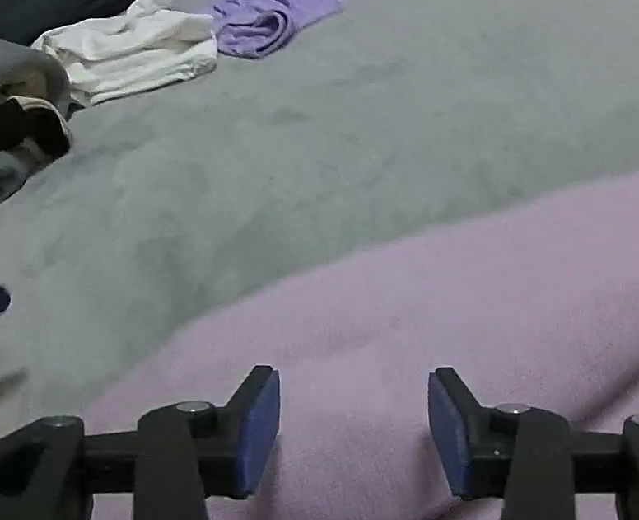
What's the depth to the spot at pixel 426,43, in centimetres? Round it. Digits only.
Answer:
48
Identify the one closer to the camera: the spot at pixel 565,487 or the spot at pixel 68,357.
Answer:
spot at pixel 565,487
Range to the spot at pixel 468,199, in centimetres? Round it. Digits only.
Answer:
32
60cm — is the spot at pixel 156,241 closer than that to the camera? Answer yes or no.
Answer:
Yes.
Compute the depth of the spot at pixel 554,175 in camera coordinates. Measure in centimetres. Round it. Digits only.
Answer:
32
Tell me how far it is between the spot at pixel 468,199 and the spot at pixel 565,487. Measure in centimetres. Round it. Digits only.
Answer:
26
depth from camera for the spot at pixel 335,224
Measure in centimetres. Round it. Digits only.
Answer:
32
